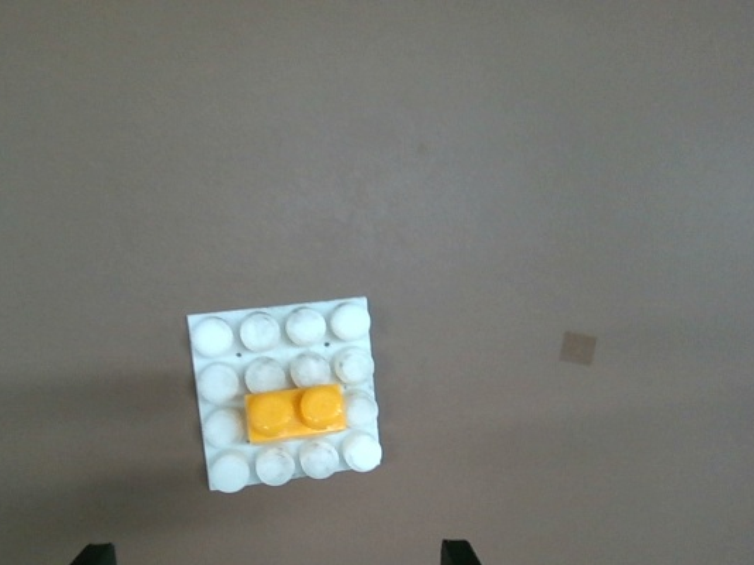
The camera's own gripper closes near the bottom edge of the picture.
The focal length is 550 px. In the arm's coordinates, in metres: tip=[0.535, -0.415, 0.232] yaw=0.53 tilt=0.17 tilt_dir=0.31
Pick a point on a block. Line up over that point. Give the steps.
Block: pixel (288, 353)
Spot straight below the gripper: (252, 413)
Gap right in the image ≈ 0.029 m
Gap up in the image ≈ 0.028 m
Image right, in the arm's axes = (cos(yaw), sin(yaw)) = (cos(0.53), sin(0.53)) = (0.863, 0.506)
Image up, in the arm's axes = (-sin(yaw), cos(yaw)) = (-0.506, 0.863)
Move = gap right × image right + gap up × image up = 0.029 × (0.863, 0.506) + 0.028 × (-0.506, 0.863) = (0.011, 0.039) m
Goal = tip + move = (0.535, -0.415) + (0.011, 0.039) = (0.546, -0.376) m
Length of the move = √(0.011² + 0.039²) = 0.041 m
Lined up before the move (within 0.02 m)? 0.041 ≥ 0.02, so no
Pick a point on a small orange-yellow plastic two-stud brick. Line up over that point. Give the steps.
Small orange-yellow plastic two-stud brick: pixel (291, 413)
Spot straight below the gripper: (252, 413)
Gap right in the image ≈ 0.024 m
Gap up in the image ≈ -0.001 m
Image right, in the arm's axes = (cos(yaw), sin(yaw)) = (cos(0.53), sin(0.53)) = (0.863, 0.506)
Image up, in the arm's axes = (-sin(yaw), cos(yaw)) = (-0.506, 0.863)
Move = gap right × image right + gap up × image up = 0.024 × (0.863, 0.506) + (-0.001) × (-0.506, 0.863) = (0.021, 0.011) m
Goal = tip + move = (0.535, -0.415) + (0.021, 0.011) = (0.556, -0.404) m
Length of the move = √(0.021² + 0.011²) = 0.024 m
Lined up before the move (within 0.02 m)? 0.024 ≥ 0.02, so no
